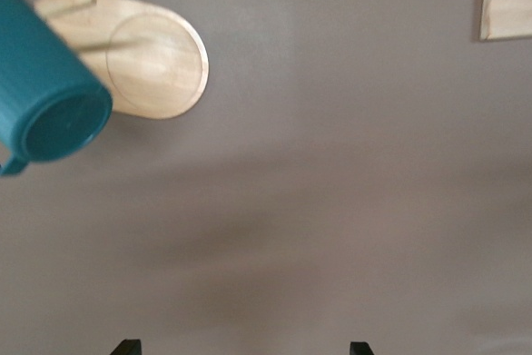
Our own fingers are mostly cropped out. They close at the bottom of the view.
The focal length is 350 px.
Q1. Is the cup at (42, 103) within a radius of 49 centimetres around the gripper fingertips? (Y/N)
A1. Y

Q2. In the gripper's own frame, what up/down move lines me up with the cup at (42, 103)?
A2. up by 12.8 centimetres

